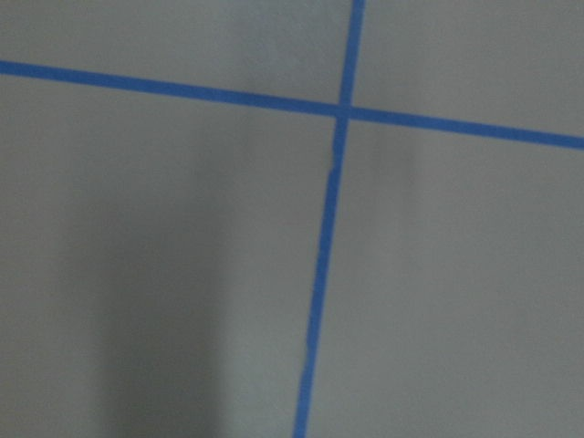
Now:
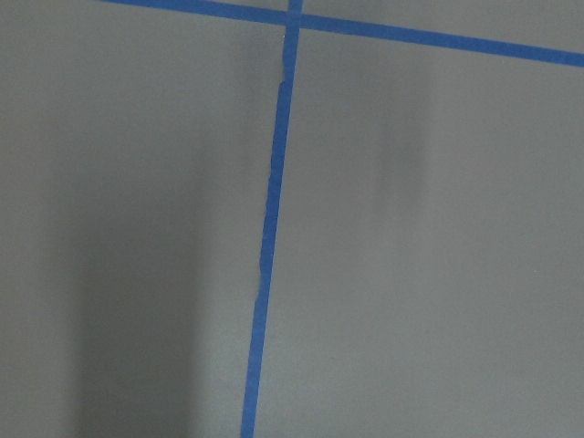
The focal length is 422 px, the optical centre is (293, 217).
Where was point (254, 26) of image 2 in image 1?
[306, 117]
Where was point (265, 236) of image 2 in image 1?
[314, 313]
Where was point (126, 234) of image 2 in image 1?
[183, 310]
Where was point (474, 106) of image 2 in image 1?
[511, 190]
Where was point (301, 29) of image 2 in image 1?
[350, 120]
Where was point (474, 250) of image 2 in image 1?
[511, 326]
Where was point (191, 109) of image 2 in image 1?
[247, 194]
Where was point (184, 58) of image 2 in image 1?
[242, 147]
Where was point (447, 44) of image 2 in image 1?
[485, 133]
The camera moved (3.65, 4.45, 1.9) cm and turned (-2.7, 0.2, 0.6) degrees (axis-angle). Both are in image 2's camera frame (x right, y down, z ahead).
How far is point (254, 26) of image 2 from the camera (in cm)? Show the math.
Match in image 1: (306, 117)
Lens distortion: small
With the camera's turn undone = (306, 117) rotated by (2.7, -0.2, -0.6) degrees = (304, 96)
Parallax in y = 96 - 26 = 70 px
Pixels from centre = 96 - 217 = -121 px
Depth = (focal length × move down - pixels from centre × move ahead) / parallax = (422 × 4.45 - (-121) × 1.9) / 70 = (1877.9 - (-229.9)) / 70 = 2107.8 / 70 = 30.1 cm
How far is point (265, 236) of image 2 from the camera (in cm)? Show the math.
Match in image 1: (314, 313)
Lens distortion: small
With the camera's turn undone = (314, 313) rotated by (2.7, -0.2, -0.6) degrees = (313, 292)
Parallax in y = 292 - 236 = 56 px
Pixels from centre = 292 - 217 = 75 px
Depth = (focal length × move down - pixels from centre × move ahead) / parallax = (422 × 4.45 - 75 × 1.9) / 56 = (1877.9 - 142.5) / 56 = 1735.4 / 56 = 31.0 cm
